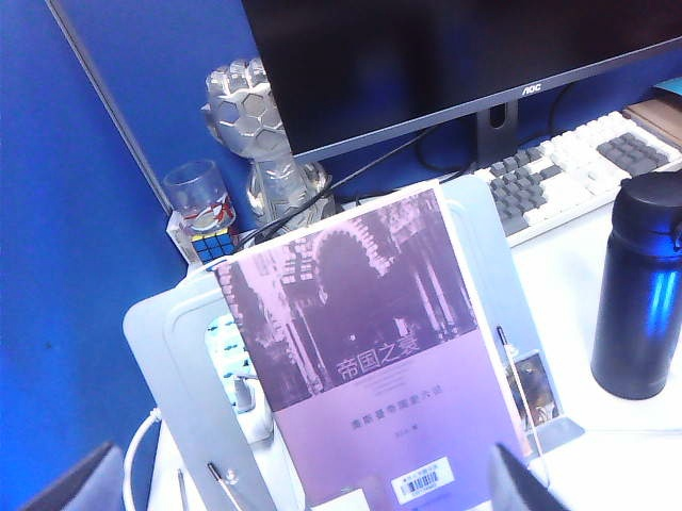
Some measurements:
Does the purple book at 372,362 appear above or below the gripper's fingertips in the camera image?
above
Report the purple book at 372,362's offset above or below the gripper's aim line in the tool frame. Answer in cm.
down by 13.4 cm
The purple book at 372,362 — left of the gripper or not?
nope
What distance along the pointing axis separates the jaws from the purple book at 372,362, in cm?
17.8 cm
